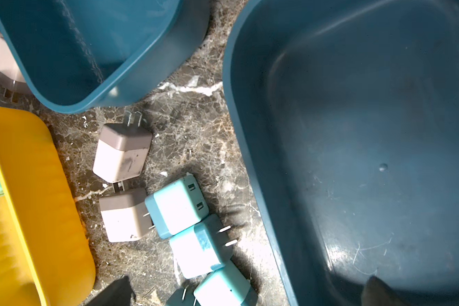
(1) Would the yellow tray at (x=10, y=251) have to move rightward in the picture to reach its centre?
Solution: yes
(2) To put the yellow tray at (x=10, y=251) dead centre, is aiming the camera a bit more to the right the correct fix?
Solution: no
